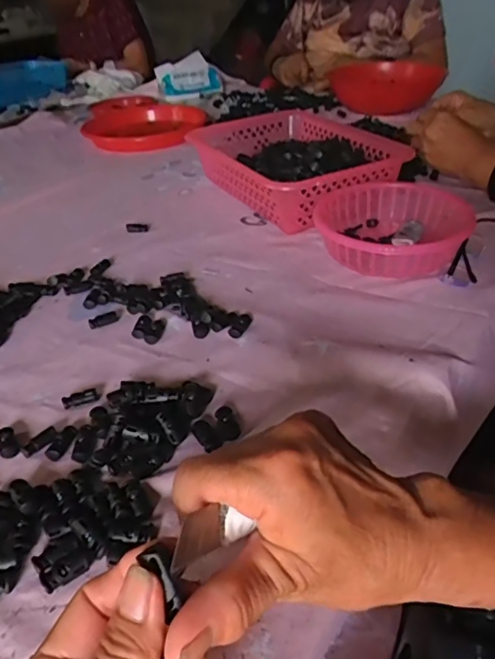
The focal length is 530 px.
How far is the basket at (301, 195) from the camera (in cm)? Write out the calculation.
Opposite edges: (186, 137), (414, 154)
Physical span ≈ 32.8 cm
Apparent span = sqrt((414 - 186)^2 + (154 - 137)^2) = 229 px
Distance = focal length * physical span / apparent span = 530 * 32.8 / 229 = 75.9 cm
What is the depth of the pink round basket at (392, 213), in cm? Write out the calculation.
Opposite edges: (313, 220), (475, 226)
Physical span ≈ 18.7 cm
Apparent span = sqrt((475 - 313)^2 + (226 - 220)^2) = 162 px
Distance = focal length * physical span / apparent span = 530 * 18.7 / 162 = 61.2 cm
